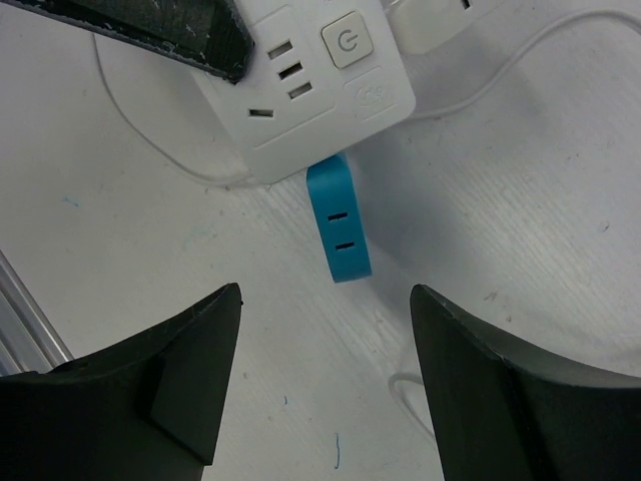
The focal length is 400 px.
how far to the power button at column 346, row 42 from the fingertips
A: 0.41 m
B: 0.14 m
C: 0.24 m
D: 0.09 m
D

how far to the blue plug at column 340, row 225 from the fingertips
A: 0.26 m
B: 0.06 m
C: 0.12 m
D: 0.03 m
D

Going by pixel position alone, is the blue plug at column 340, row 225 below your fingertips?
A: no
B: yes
A

